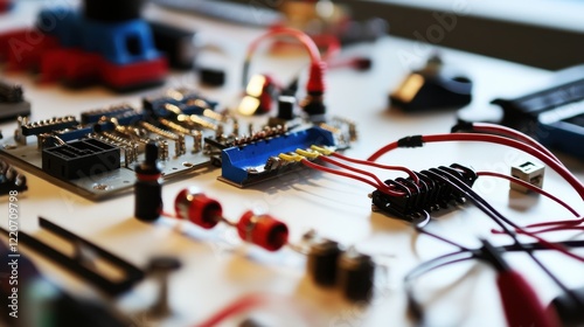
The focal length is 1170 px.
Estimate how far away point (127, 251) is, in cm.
38.1
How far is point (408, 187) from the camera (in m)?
0.414
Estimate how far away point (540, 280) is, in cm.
37.5
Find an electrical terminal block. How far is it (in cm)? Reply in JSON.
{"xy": [270, 155], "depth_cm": 44.9}
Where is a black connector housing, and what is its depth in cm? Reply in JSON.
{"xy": [423, 193], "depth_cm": 41.4}
